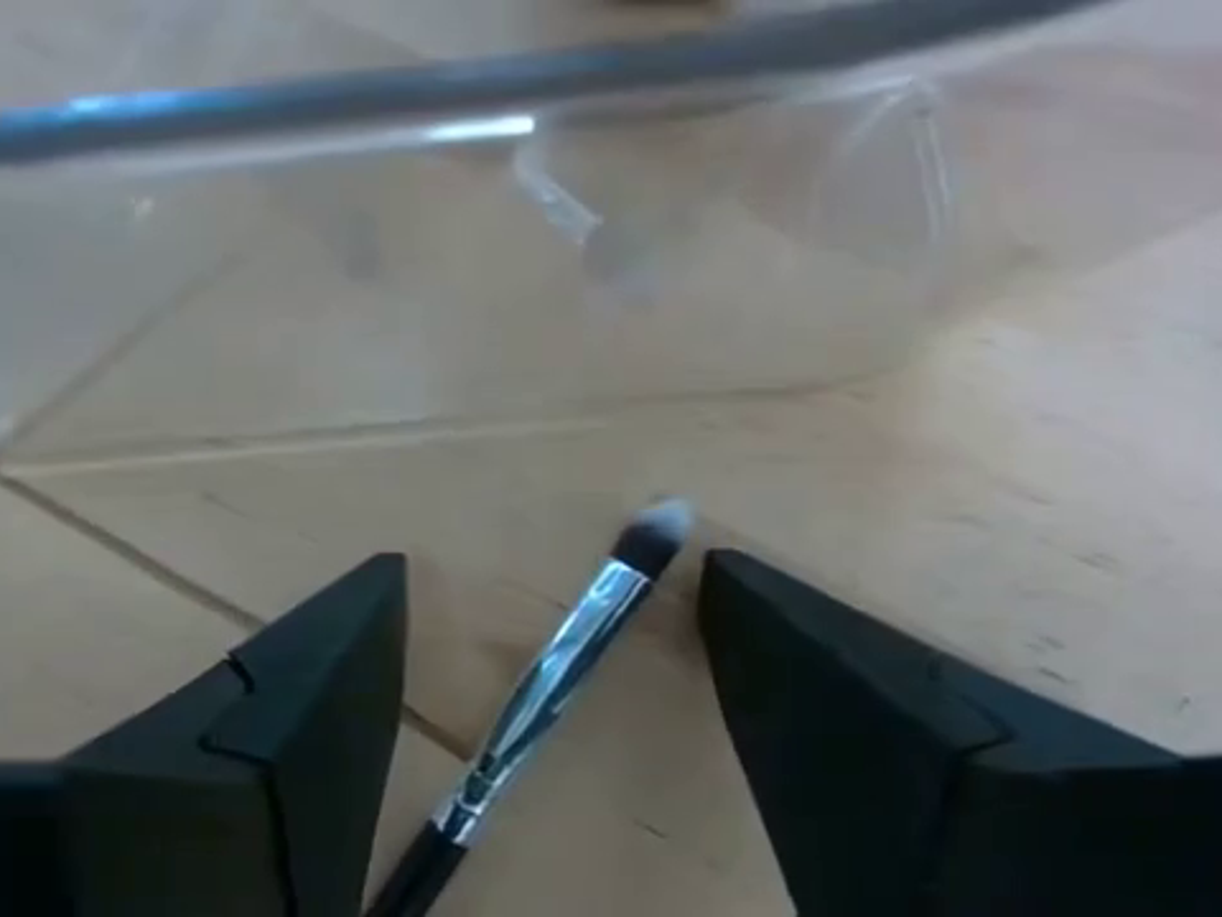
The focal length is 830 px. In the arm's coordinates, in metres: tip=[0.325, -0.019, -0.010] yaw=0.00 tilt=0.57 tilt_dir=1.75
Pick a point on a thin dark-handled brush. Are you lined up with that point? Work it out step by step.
Thin dark-handled brush: at (566, 668)
Where the gripper would land: (577, 593)
Error right in the image ≈ -0.002 m
Error up in the image ≈ -0.010 m
Image right, in the arm's axes = (cos(yaw), sin(yaw)) = (cos(0.00), sin(0.00)) = (1.000, 0.000)
Image up, in the arm's axes = (-sin(yaw), cos(yaw)) = (0.000, 1.000)
Move = error right × image right + error up × image up = -0.002 × (1.000, 0.000) + (-0.010) × (0.000, 1.000) = (-0.002, -0.010) m
Target = tip + move = (0.325, -0.019) + (-0.002, -0.010) = (0.323, -0.029) m
Distance to move = √((-0.002)² + (-0.010)²) = 0.010 m
Lined up (within 0.02 m)? 0.010 < 0.02, so yes
